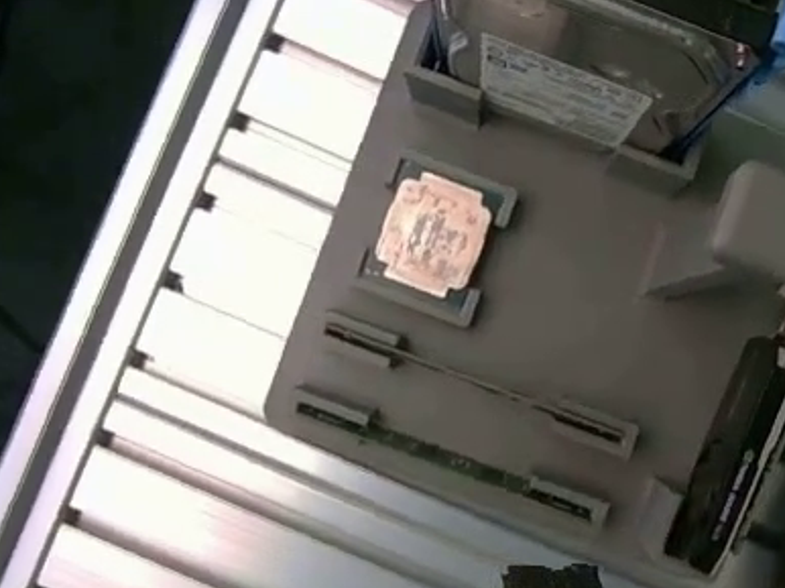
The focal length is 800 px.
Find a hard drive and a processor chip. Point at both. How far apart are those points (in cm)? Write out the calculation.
Hard drive: at (590, 31), depth ~ 23.5 cm
Processor chip: at (436, 220), depth ~ 34.9 cm
Offset across the image ~ 6.7 cm
Depth offset = 34.9 - 23.5 = 11.4 cm
Straight-line distance = sqrt(offset across the image**2 + depth offset**2) = sqrt(6.7**2 + 11.4**2) = 13.2 cm
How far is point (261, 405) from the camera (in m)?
0.37
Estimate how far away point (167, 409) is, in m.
0.37
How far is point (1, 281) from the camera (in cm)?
118.7
